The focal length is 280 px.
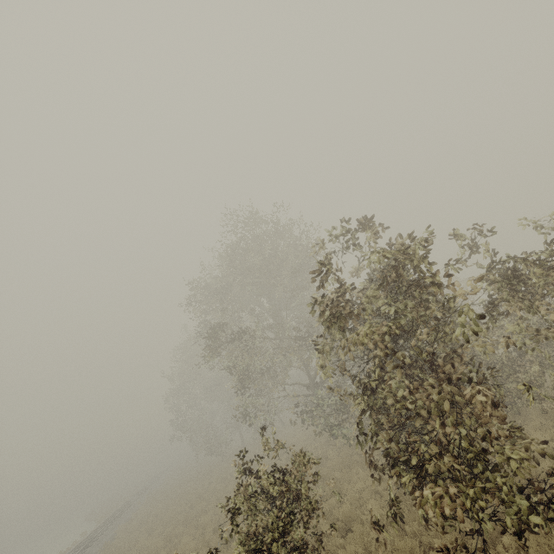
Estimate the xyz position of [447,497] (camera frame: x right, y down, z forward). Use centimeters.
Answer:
(273, 354, 445)

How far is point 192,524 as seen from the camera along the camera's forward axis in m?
15.8

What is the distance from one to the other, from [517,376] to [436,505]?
751 cm

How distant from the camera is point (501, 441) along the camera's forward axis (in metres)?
4.90

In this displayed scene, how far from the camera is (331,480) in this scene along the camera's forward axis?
21.2ft

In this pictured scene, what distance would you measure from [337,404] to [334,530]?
30.7ft

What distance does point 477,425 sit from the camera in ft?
16.5

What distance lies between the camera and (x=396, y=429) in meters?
5.52

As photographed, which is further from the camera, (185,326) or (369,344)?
(185,326)

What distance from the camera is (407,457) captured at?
498 centimetres

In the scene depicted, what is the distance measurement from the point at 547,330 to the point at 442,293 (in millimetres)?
2620

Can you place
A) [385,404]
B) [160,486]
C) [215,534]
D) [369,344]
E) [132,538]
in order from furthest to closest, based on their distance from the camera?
[160,486] > [132,538] > [215,534] > [385,404] > [369,344]

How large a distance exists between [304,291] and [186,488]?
76.2ft

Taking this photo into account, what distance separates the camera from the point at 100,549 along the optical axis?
20359mm

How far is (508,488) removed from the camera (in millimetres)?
4195

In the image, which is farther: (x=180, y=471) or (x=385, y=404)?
(x=180, y=471)

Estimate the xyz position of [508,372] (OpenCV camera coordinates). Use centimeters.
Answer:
(822, 340, 984)

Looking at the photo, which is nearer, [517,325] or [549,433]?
[517,325]

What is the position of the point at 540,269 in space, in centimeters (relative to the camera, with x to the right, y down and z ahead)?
(522, -15, 548)

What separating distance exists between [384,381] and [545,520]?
3.11 meters

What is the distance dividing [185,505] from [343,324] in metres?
24.0

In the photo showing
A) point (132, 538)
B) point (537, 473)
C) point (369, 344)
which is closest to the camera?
point (369, 344)
